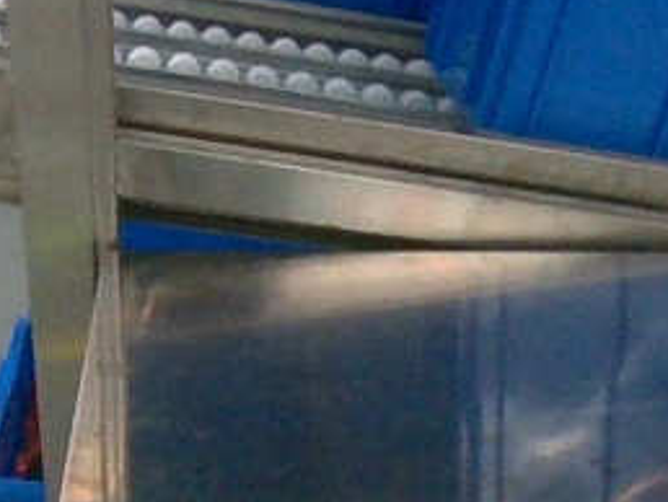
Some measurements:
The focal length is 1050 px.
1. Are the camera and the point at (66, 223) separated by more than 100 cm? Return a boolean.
false
